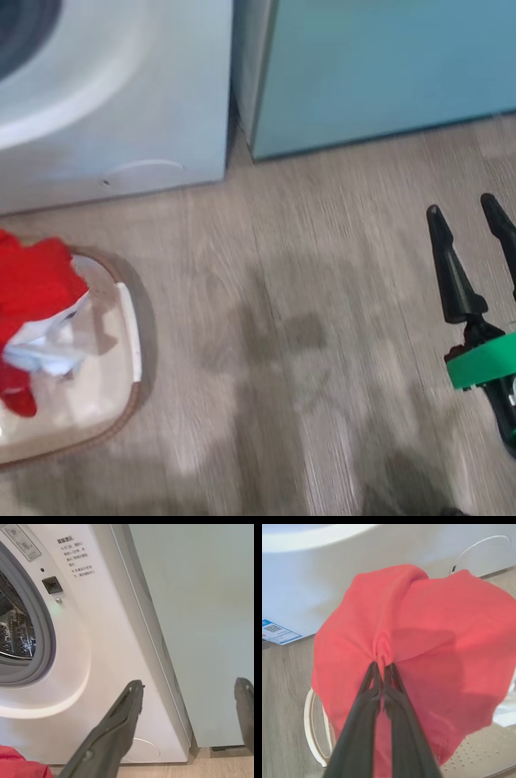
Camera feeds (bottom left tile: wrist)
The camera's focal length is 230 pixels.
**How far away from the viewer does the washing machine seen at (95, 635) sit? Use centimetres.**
35.8

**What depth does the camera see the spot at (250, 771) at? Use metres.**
0.463

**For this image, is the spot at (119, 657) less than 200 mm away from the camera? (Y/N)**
N

